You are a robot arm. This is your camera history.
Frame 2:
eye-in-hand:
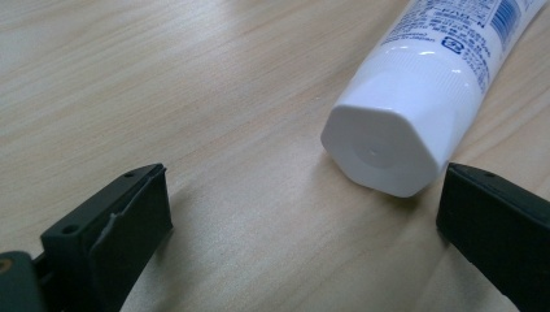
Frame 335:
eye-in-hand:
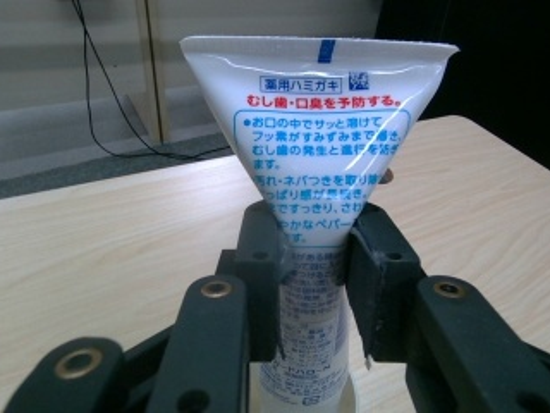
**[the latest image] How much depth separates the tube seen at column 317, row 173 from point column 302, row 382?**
2.3 cm

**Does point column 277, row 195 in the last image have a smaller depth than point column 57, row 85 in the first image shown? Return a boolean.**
True

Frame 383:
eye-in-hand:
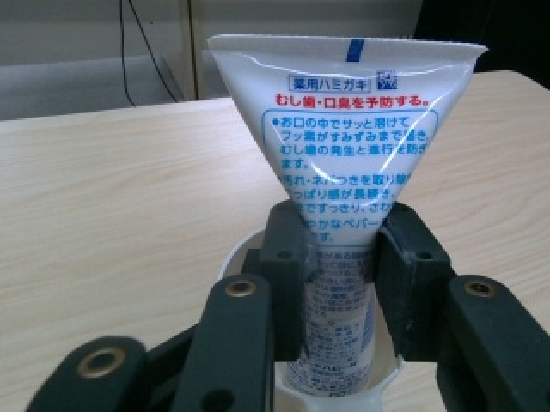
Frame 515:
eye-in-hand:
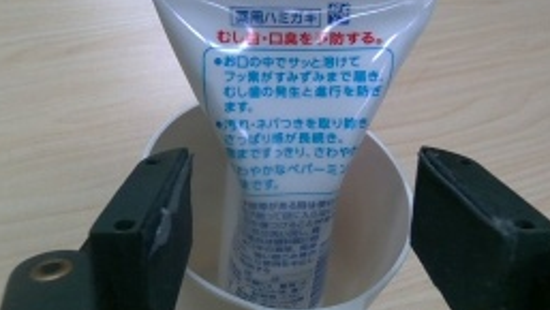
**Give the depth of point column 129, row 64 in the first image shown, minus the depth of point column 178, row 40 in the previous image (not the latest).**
-117.0 cm

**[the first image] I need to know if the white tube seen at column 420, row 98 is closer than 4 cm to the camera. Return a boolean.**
False

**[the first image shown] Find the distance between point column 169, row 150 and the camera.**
11.3 cm

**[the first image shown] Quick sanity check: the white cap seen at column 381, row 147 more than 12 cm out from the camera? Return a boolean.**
False

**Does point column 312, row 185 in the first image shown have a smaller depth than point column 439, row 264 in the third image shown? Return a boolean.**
False

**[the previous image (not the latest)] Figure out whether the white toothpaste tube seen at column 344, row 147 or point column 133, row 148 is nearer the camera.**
The white toothpaste tube seen at column 344, row 147

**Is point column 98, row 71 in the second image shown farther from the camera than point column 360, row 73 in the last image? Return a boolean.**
True

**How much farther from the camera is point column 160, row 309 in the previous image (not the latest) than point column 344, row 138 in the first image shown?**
14.5 cm

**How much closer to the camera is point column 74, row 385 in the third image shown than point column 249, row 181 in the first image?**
5.4 cm

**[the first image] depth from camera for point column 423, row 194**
10.6 cm

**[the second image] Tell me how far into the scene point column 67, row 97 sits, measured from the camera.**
123.4 cm

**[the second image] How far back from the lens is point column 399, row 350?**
8.2 cm

